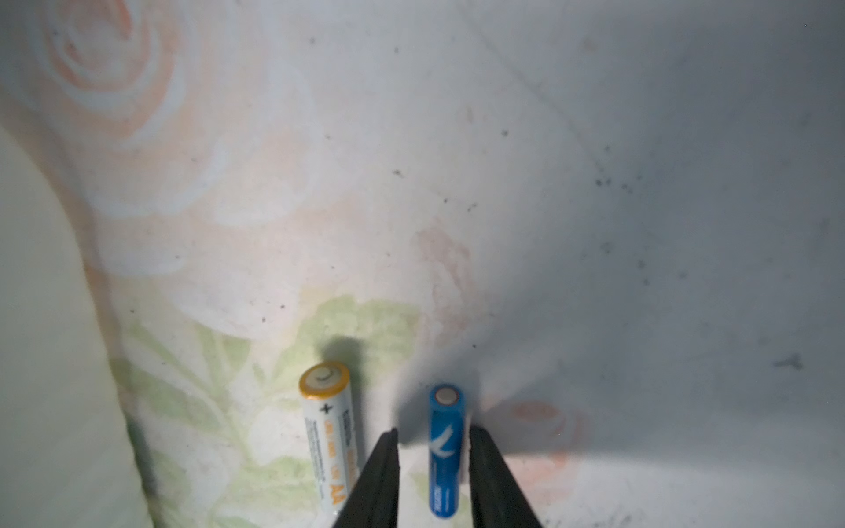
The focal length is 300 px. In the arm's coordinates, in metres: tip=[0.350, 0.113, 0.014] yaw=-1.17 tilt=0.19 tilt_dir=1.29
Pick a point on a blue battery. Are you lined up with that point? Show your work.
Blue battery: at (443, 456)
Spot straight below the gripper: (426, 440)
Gap right in the picture ≈ 0.007 m
Gap up in the picture ≈ 0.003 m
Picture right, in the arm's axes = (cos(yaw), sin(yaw)) = (cos(-1.17), sin(-1.17)) = (0.390, -0.921)
Picture up, in the arm's axes = (-sin(yaw), cos(yaw)) = (0.921, 0.390)
Move = gap right × picture right + gap up × picture up = 0.007 × (0.390, -0.921) + 0.003 × (0.921, 0.390) = (0.005, -0.005) m
Goal = tip + move = (0.350, 0.113) + (0.005, -0.005) = (0.355, 0.108) m
Distance to move = √(0.005² + (-0.005)²) = 0.007 m
Lined up (within 0.02 m)? 0.007 < 0.02, so yes
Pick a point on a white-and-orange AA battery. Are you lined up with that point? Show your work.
White-and-orange AA battery: at (330, 434)
Spot straight below the gripper: (426, 440)
Gap right in the picture ≈ -0.027 m
Gap up in the picture ≈ 0.008 m
Picture right, in the arm's axes = (cos(yaw), sin(yaw)) = (cos(-1.17), sin(-1.17)) = (0.390, -0.921)
Picture up, in the arm's axes = (-sin(yaw), cos(yaw)) = (0.921, 0.390)
Move = gap right × picture right + gap up × picture up = -0.027 × (0.390, -0.921) + 0.008 × (0.921, 0.390) = (-0.003, 0.028) m
Goal = tip + move = (0.350, 0.113) + (-0.003, 0.028) = (0.347, 0.141) m
Distance to move = √((-0.003)² + 0.028²) = 0.028 m
Lined up (within 0.02 m)? 0.028 ≥ 0.02, so no
